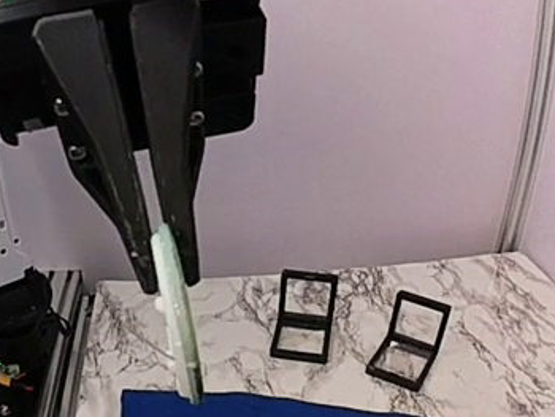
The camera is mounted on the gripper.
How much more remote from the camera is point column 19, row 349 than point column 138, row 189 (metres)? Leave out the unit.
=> 0.422
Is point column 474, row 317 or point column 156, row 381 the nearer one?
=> point column 156, row 381
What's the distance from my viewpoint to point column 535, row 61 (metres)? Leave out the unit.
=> 0.782
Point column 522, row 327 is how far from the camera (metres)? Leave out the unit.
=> 0.699
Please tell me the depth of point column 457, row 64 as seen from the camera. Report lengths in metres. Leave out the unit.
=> 0.765
